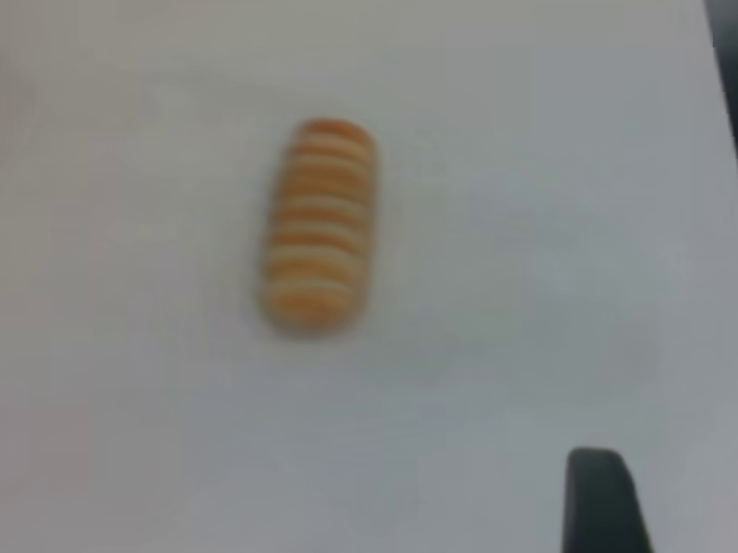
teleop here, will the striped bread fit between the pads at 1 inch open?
no
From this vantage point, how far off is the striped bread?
19 inches
